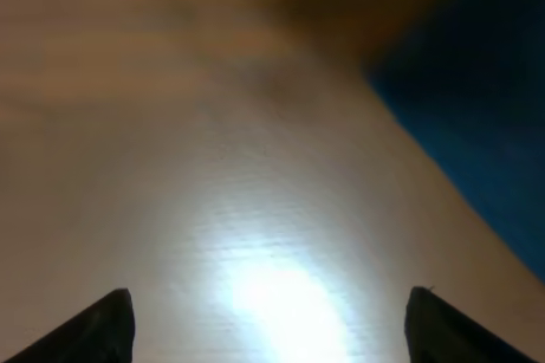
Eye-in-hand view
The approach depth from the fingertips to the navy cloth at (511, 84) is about 8cm.
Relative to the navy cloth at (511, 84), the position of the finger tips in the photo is lower.
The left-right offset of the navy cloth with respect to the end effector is 10cm to the right.
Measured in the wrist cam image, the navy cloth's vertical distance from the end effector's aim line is 4cm up.
